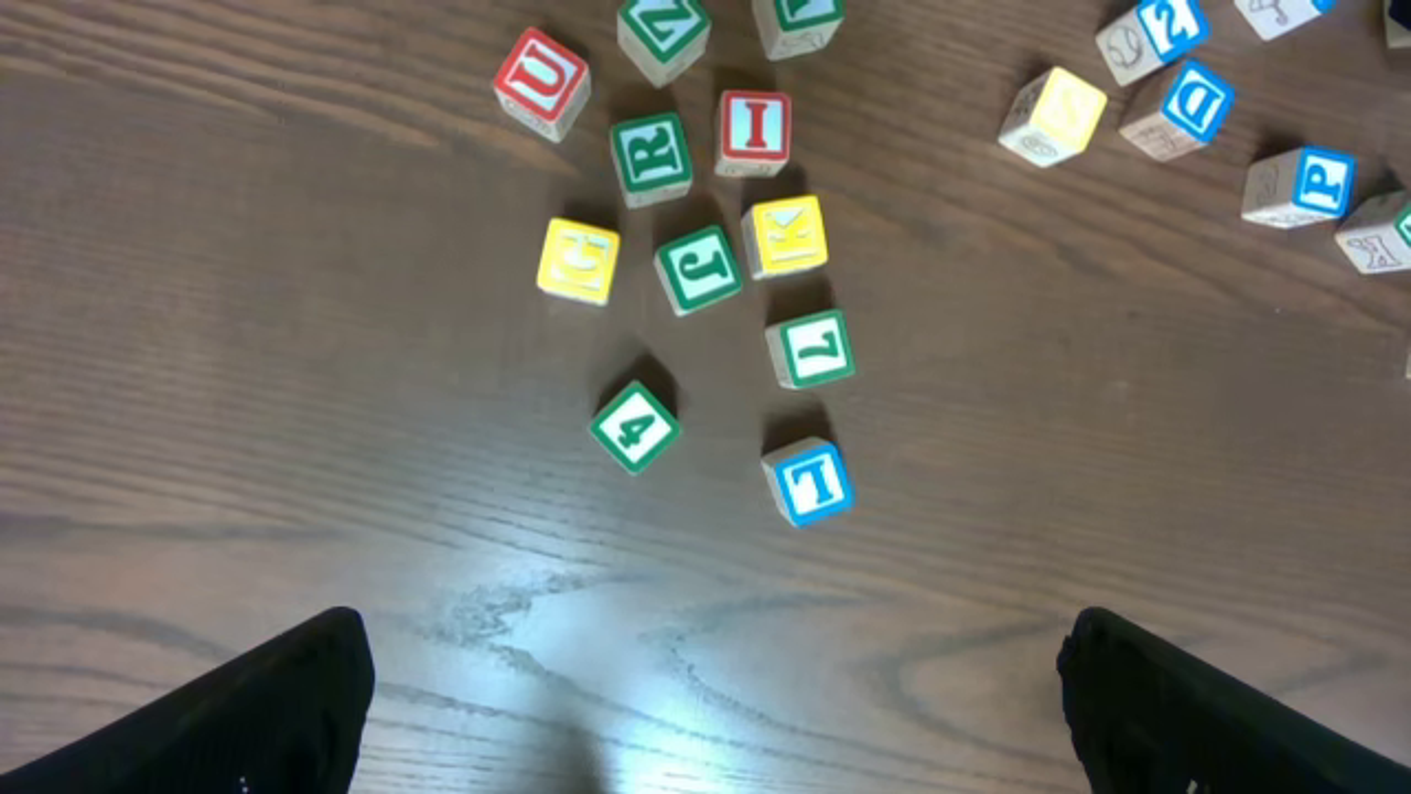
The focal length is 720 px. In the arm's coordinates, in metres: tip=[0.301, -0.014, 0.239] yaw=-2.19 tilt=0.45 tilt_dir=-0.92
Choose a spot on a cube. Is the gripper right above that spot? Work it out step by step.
Cube: pixel (1301, 179)
Spot straight below the gripper: (636, 462)
Gap right in the image ~ 0.319 m
Gap up in the image ~ 0.136 m
Image right, in the arm's axes = (cos(yaw), sin(yaw)) = (cos(-2.19), sin(-2.19)) = (-0.580, -0.814)
Image up, in the arm's axes = (-sin(yaw), cos(yaw)) = (0.814, -0.580)
Move = gap right * image right + gap up * image up = 0.319 * (-0.580, -0.814) + 0.136 * (0.814, -0.580) = (-0.074, -0.339) m
Goal = tip + move = (0.301, -0.014) + (-0.074, -0.339) = (0.227, -0.353) m
Distance to move = sqrt((-0.074)**2 + (-0.339)**2) = 0.347 m
Lined up (within 0.02 m)? 0.347 >= 0.02, so no
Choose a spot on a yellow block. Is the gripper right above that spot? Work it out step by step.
Yellow block: pixel (576, 263)
Spot straight below the gripper: (636, 462)
Gap right in the image ~ -0.026 m
Gap up in the image ~ 0.085 m
Image right, in the arm's axes = (cos(yaw), sin(yaw)) = (cos(-2.19), sin(-2.19)) = (-0.580, -0.814)
Image up, in the arm's axes = (-sin(yaw), cos(yaw)) = (0.814, -0.580)
Move = gap right * image right + gap up * image up = -0.026 * (-0.580, -0.814) + 0.085 * (0.814, -0.580) = (0.084, -0.028) m
Goal = tip + move = (0.301, -0.014) + (0.084, -0.028) = (0.385, -0.042) m
Distance to move = sqrt(0.084**2 + (-0.028)**2) = 0.089 m
Lined up (within 0.02 m)? 0.089 >= 0.02, so no
